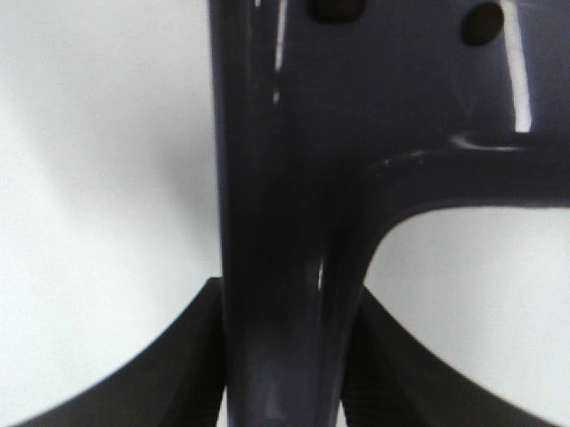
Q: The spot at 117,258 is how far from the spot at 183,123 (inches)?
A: 2.2
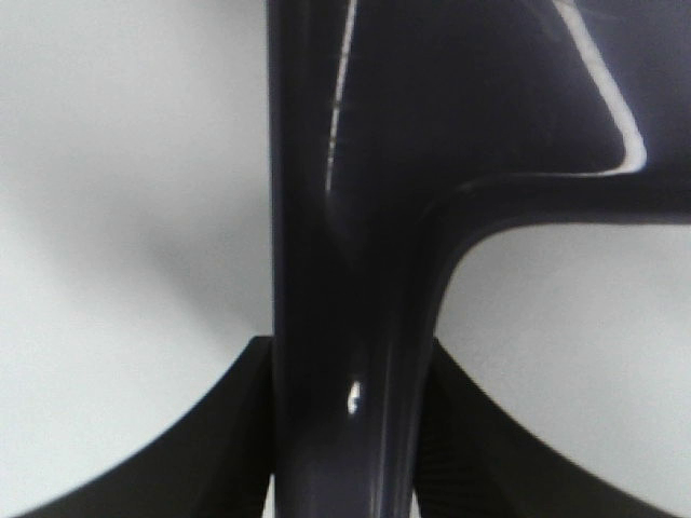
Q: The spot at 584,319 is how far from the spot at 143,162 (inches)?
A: 4.7
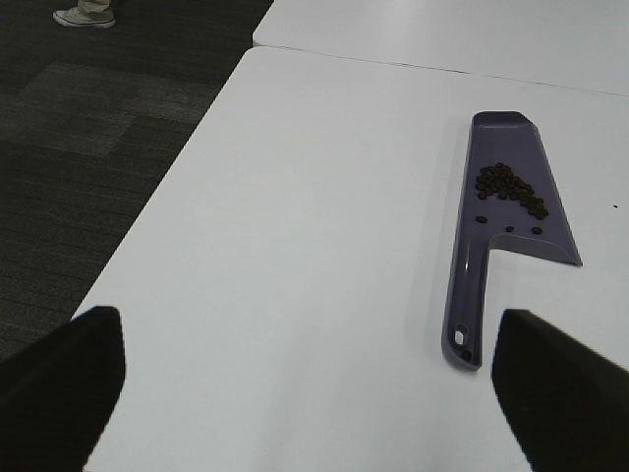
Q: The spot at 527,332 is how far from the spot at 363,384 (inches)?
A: 11.5
